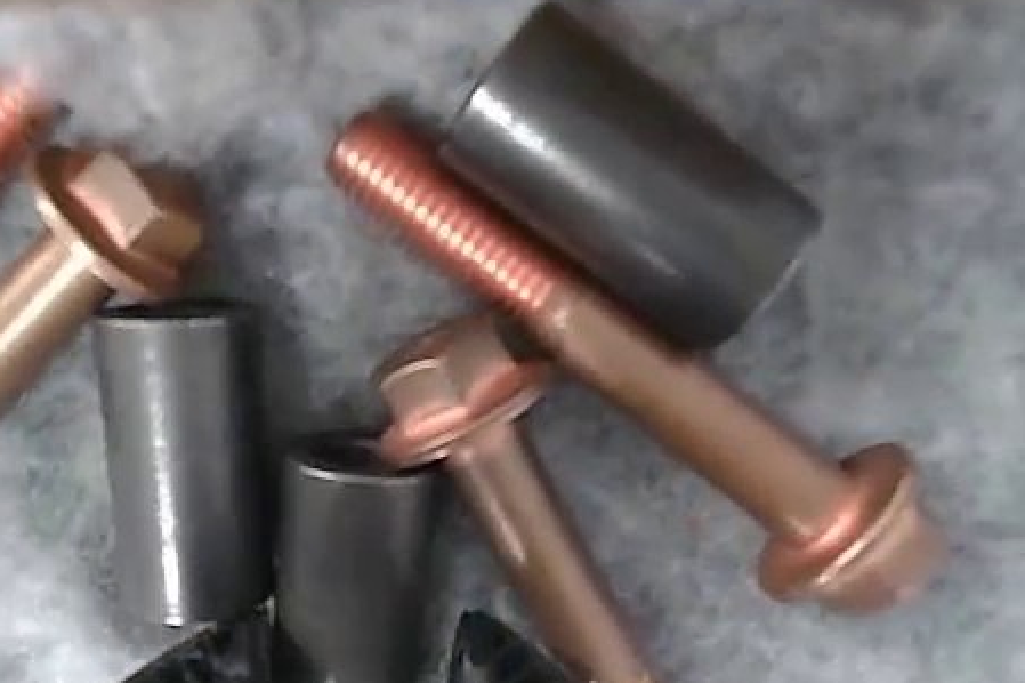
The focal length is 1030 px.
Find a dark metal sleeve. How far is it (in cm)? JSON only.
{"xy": [565, 131], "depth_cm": 9.9}
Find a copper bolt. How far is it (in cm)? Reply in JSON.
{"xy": [854, 547], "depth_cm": 10.4}
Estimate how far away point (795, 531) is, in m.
0.107
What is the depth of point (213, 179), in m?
0.117
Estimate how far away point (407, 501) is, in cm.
11.4
